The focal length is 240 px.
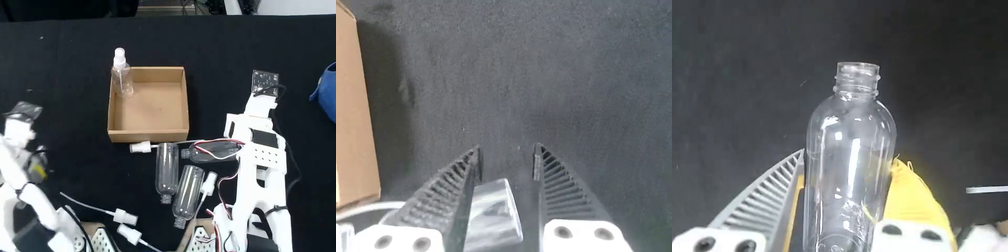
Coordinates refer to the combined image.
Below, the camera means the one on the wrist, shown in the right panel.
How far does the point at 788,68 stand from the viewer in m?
0.16

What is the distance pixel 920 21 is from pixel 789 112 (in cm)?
9.9

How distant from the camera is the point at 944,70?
0.14 m

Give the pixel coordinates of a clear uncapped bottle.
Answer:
(848, 136)

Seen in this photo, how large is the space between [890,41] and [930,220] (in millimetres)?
102

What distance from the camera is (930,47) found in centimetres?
14.1

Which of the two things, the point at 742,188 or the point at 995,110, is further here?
the point at 742,188

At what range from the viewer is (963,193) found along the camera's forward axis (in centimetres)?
16.8

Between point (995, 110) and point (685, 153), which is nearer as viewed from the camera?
point (995, 110)

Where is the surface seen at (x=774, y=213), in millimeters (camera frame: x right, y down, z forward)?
(-22, 33, 88)

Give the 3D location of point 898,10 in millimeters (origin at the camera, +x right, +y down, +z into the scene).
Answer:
(37, -64, 137)

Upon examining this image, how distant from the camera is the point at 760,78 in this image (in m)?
0.16

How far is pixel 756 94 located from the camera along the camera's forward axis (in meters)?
0.17

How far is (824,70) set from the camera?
15.3cm

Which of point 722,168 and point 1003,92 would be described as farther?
point 722,168

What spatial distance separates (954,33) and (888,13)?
0.130 ft

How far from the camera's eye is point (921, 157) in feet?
0.54
